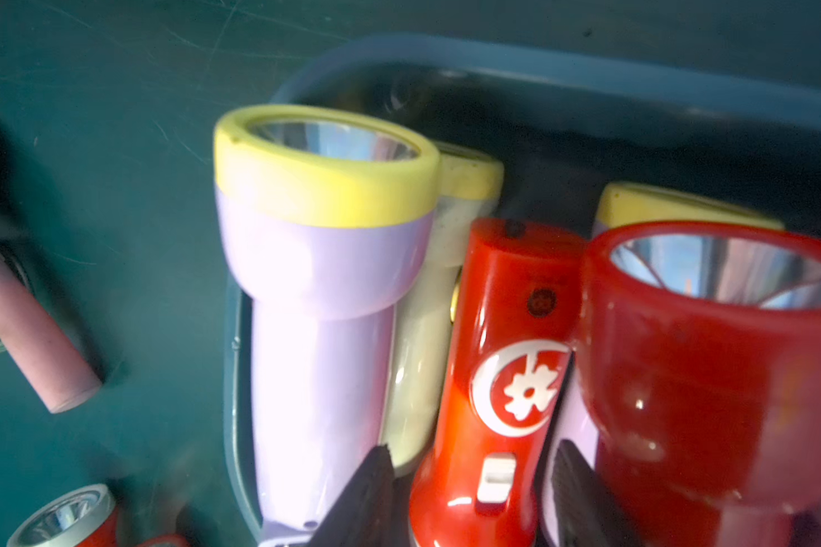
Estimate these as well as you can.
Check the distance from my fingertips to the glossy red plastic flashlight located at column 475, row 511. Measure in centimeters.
I'd put it at 2.3 centimeters.
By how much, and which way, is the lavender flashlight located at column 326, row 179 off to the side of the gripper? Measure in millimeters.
About 31 millimeters to the left, I think.
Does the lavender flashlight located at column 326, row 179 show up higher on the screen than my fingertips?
Yes.
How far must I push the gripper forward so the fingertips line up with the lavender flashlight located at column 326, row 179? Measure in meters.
I'd say 0.009 meters.
